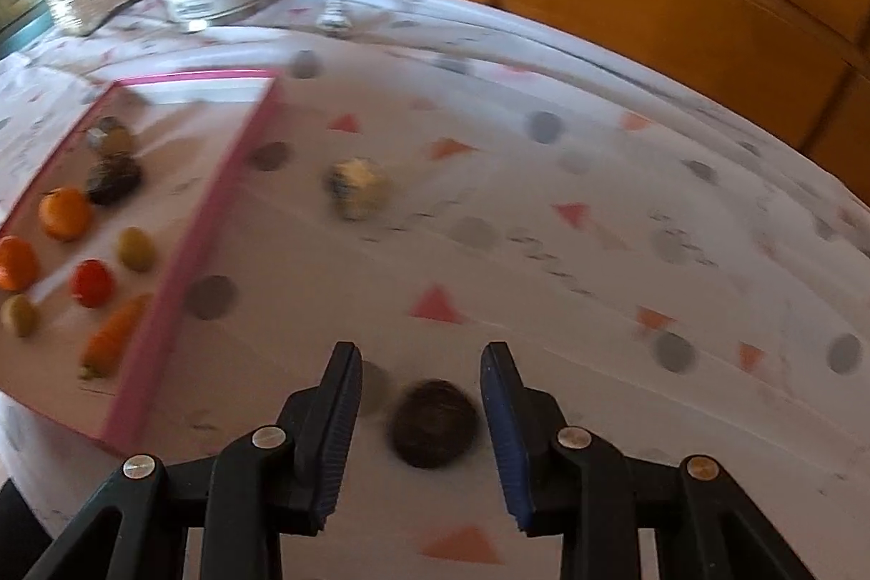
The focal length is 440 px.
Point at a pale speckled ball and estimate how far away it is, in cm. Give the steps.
Pixel: (357, 187)
Endpoints: (351, 159), (370, 216)
Size in the image = sqrt((370 - 351)^2 + (216 - 159)^2) = 60 px
Actual size: about 3.9 cm
Distance = focal length * actual size / size in the image = 440 * 3.9 / 60 = 28.6 cm
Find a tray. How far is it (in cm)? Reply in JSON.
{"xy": [214, 203], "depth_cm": 26.2}
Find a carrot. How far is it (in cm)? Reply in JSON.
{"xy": [116, 327], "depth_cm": 20.6}
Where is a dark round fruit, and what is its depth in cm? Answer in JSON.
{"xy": [433, 424], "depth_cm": 18.6}
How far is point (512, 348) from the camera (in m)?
0.238
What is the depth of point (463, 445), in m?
0.187
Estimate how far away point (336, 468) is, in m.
0.077
